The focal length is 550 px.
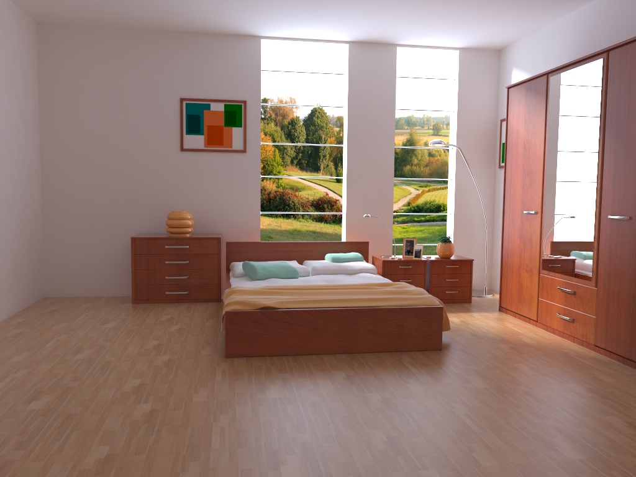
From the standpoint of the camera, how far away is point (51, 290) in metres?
5.35

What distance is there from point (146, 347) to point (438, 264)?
2.82 meters

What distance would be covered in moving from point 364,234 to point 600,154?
2.63 meters

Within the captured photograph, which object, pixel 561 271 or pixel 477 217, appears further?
pixel 477 217

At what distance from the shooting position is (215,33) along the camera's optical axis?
5.41 metres

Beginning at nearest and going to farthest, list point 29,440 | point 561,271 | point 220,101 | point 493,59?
point 29,440, point 561,271, point 220,101, point 493,59

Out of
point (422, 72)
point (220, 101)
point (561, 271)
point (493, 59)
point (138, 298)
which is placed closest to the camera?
point (561, 271)

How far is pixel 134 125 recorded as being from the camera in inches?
211

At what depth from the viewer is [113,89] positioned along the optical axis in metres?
5.30

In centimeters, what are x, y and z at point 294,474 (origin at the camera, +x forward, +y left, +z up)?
(201, 9, -86)

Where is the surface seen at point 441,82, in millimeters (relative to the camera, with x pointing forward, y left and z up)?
(7647, -1720, 2169)

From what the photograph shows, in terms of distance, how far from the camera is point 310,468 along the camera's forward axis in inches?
81.1

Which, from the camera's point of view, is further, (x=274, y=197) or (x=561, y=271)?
(x=274, y=197)

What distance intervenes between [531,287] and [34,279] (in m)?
4.38

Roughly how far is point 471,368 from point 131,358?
2.08 m

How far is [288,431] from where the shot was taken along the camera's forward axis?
2384 millimetres

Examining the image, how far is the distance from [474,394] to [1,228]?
12.3 feet

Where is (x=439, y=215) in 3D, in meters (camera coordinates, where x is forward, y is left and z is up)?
(7.79, -1.72, 0.33)

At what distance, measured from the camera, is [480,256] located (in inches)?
238

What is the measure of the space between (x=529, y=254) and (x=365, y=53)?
2.66 metres

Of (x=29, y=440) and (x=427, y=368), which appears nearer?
(x=29, y=440)

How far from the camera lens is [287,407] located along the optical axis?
265 cm

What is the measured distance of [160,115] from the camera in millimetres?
5387
